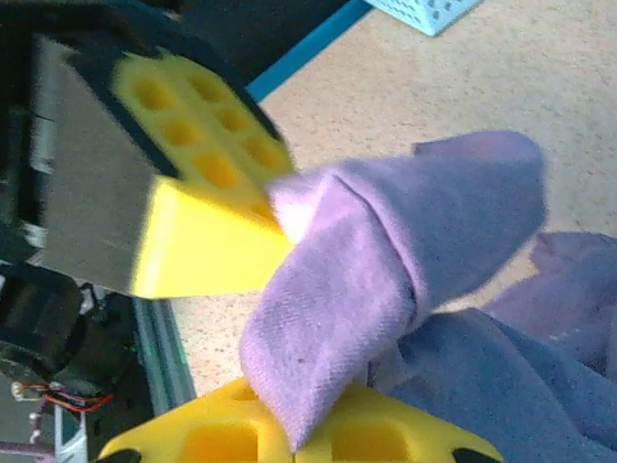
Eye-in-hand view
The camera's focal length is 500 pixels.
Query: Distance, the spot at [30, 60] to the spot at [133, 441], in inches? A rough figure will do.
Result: 4 inches
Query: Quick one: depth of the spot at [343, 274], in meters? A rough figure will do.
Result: 0.08 meters
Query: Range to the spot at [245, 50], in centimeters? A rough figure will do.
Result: 69 centimeters
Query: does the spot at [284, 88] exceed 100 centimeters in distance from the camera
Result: No
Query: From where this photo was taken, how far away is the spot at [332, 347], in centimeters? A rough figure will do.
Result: 7 centimeters
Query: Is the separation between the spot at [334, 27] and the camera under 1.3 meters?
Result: Yes
